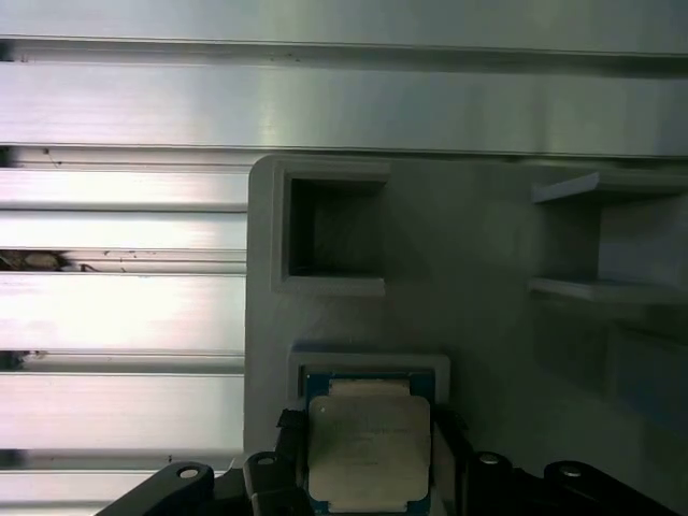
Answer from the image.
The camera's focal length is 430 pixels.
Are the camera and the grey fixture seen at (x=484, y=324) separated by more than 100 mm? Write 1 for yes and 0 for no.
1
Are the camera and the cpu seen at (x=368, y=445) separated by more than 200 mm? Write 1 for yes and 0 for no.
0
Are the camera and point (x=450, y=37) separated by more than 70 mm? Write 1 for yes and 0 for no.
1
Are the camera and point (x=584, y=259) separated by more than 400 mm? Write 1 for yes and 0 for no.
0
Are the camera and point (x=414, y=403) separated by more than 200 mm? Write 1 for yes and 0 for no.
0
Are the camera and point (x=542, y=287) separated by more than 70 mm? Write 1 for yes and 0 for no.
1
